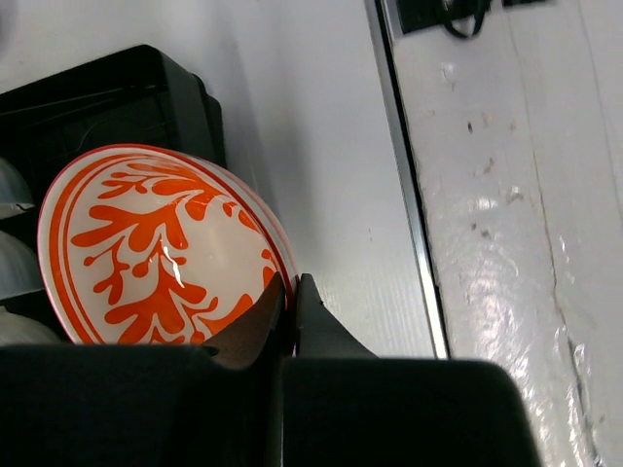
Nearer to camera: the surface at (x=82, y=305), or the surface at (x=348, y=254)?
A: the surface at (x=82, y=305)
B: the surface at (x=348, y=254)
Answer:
A
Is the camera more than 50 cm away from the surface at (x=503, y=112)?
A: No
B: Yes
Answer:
A
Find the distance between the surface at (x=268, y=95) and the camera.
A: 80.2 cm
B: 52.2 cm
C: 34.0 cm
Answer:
C
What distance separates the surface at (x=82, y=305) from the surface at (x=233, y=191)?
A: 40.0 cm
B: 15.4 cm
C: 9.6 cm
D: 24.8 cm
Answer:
C
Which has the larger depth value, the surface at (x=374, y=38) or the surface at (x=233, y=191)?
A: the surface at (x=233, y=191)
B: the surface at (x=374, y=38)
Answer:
B
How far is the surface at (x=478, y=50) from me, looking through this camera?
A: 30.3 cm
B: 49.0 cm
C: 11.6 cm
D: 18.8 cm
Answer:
A
